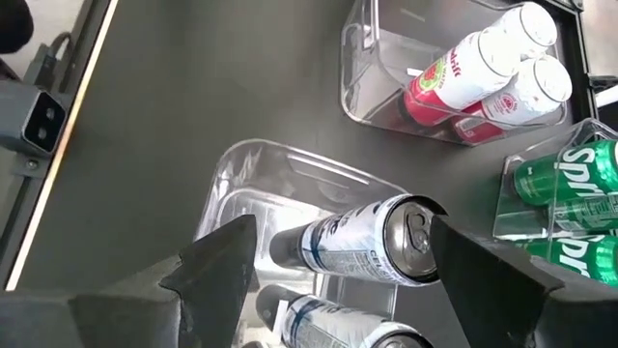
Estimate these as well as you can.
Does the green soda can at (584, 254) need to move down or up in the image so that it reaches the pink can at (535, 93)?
up
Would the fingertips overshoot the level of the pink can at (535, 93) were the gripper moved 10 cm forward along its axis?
no
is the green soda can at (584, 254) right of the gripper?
yes
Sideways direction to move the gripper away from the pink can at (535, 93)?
left
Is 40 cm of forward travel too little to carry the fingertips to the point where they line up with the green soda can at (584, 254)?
no
